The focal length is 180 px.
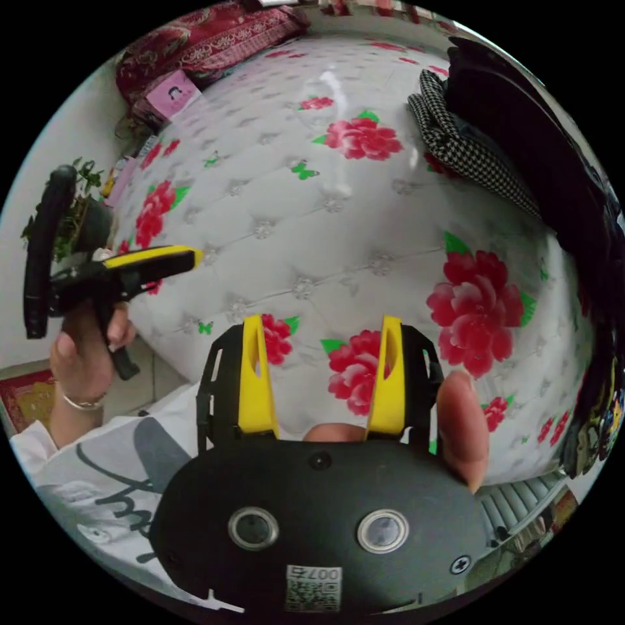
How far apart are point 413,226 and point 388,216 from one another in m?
0.040

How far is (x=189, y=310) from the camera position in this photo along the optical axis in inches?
12.10

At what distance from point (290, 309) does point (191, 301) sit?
20.6 centimetres

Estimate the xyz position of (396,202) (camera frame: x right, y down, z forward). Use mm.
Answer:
(129, -179, 232)

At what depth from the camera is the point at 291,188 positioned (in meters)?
0.262

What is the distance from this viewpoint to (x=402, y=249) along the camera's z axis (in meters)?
0.235

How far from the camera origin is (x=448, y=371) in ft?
0.738

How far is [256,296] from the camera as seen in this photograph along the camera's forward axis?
11.00 inches

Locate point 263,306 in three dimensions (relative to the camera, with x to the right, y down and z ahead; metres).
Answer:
(-0.077, -0.019, 0.277)

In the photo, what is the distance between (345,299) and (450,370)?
0.645 feet

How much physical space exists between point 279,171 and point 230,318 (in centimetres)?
27.8

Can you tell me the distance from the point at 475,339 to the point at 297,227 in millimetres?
330

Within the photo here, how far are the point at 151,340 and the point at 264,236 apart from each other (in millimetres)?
373

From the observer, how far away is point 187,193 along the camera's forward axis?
1.005ft

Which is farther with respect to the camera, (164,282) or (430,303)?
(164,282)

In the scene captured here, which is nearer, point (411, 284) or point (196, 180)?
point (411, 284)

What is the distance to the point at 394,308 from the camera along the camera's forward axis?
241mm

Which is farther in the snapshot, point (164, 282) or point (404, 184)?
point (164, 282)

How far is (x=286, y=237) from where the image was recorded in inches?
10.50

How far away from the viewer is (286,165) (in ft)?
0.860

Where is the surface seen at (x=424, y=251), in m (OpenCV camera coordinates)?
(0.163, -0.098, 0.228)
